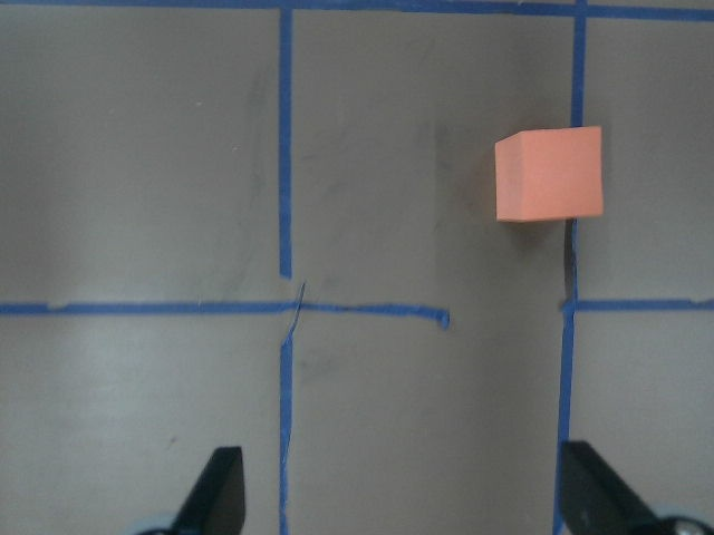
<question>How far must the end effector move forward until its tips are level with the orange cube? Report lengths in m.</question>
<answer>To be level with the orange cube, the gripper must still advance 0.217 m.</answer>
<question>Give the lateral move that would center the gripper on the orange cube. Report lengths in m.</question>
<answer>Taken left-right from the claw, the orange cube is located 0.120 m right.</answer>
